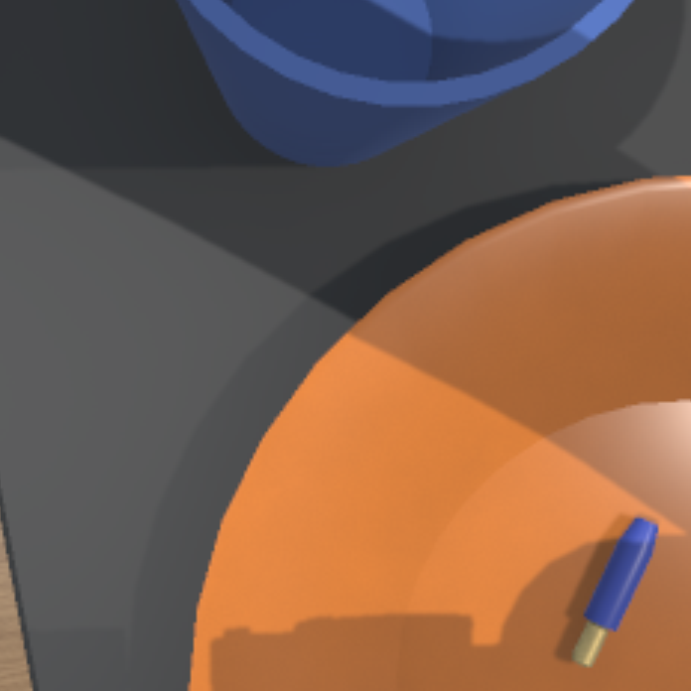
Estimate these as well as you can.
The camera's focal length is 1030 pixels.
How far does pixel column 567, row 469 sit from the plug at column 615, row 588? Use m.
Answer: ~0.030 m
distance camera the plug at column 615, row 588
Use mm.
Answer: ~244 mm
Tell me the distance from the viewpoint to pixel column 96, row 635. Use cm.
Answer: ~24.2 cm
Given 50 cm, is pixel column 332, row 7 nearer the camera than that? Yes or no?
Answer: yes
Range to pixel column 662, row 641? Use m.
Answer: ~0.254 m
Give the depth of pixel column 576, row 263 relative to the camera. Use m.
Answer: ~0.238 m
